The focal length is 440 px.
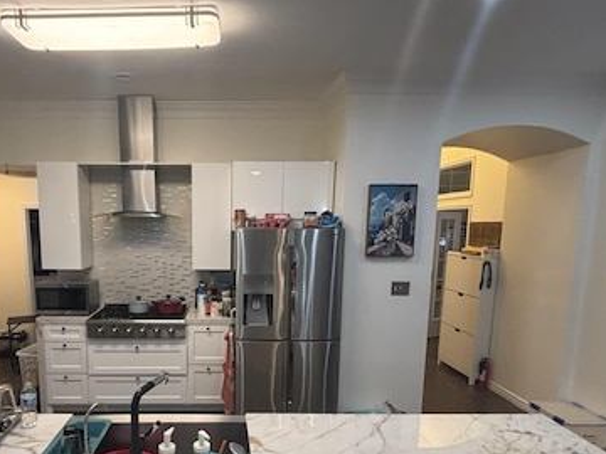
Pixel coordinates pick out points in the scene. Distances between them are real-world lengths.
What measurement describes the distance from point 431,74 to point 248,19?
1581 millimetres

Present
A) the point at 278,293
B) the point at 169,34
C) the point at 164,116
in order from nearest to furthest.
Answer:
1. the point at 169,34
2. the point at 278,293
3. the point at 164,116

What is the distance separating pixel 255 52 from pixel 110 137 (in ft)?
5.74

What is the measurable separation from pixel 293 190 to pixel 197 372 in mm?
1735

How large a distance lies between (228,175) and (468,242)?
3.36 m

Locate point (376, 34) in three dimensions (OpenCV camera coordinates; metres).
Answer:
(0.38, -1.09, 2.87)

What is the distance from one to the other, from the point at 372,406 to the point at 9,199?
5.09 metres

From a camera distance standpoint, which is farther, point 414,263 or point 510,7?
point 414,263

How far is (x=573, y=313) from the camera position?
3.91 meters

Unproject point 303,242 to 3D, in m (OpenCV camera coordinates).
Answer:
(-0.02, 0.14, 3.32)

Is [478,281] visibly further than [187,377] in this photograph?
Yes

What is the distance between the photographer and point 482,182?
5.77 m

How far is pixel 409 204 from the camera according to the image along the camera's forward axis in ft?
11.9

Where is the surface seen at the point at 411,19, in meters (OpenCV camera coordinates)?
(0.53, -1.08, 2.70)

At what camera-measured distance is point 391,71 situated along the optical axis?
3.50 metres

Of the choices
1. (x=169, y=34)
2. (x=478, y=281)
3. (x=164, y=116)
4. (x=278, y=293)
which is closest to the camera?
(x=169, y=34)

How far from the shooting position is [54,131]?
3.89 meters

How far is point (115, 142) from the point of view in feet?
13.1

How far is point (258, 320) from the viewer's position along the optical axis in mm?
3365

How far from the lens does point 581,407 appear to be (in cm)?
373

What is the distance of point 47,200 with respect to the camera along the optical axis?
353cm

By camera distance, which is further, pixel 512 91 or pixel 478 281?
pixel 478 281

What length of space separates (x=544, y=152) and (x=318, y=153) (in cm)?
191
